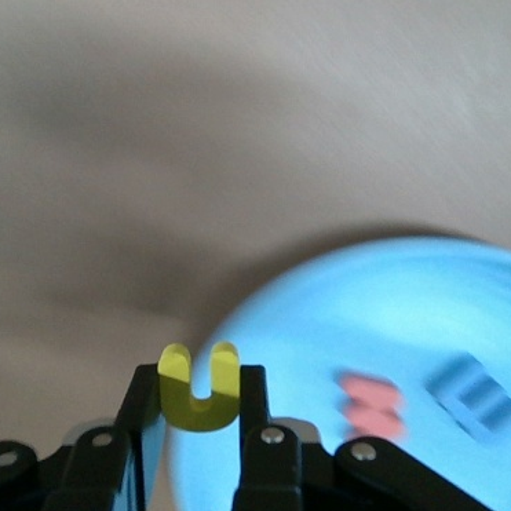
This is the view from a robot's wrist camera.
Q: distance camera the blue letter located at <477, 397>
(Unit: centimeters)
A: Maybe 22.3 centimeters.
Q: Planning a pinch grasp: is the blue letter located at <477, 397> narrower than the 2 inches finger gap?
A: yes
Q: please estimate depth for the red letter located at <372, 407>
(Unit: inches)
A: 8.9 inches from the camera.
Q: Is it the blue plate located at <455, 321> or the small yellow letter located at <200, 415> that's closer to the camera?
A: Looks like the small yellow letter.
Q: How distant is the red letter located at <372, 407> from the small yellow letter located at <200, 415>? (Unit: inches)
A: Approximately 4.4 inches.
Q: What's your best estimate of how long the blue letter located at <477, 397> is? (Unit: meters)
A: Estimated 0.036 meters.
